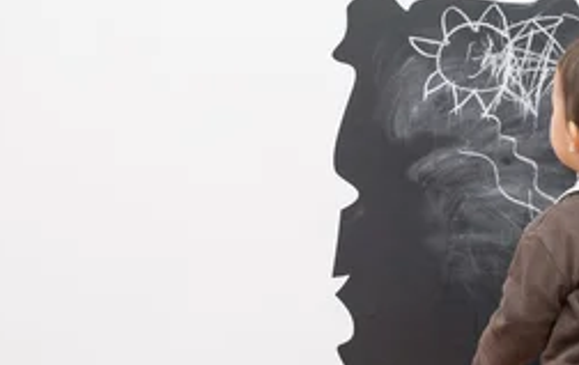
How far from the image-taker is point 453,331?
6.68 feet

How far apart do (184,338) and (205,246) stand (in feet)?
0.46

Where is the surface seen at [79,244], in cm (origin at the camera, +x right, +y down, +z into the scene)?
(-30, 9, 210)

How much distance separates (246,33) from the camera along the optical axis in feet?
6.66

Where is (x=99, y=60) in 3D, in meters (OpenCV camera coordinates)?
(-0.27, -0.17, 2.07)

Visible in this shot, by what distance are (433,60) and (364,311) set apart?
375mm

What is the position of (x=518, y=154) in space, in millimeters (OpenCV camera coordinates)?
(325, -40, 1997)

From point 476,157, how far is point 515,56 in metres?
0.15

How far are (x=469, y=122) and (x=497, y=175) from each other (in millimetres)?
85

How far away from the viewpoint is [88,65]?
2.07 m

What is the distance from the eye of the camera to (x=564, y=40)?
1.97 meters

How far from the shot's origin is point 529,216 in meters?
2.00

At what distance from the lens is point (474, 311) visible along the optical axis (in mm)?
2029

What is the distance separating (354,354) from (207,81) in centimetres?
45

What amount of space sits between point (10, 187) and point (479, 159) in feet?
2.24

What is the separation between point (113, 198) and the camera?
6.85 ft

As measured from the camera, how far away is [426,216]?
79.8 inches

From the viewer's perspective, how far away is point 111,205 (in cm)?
209
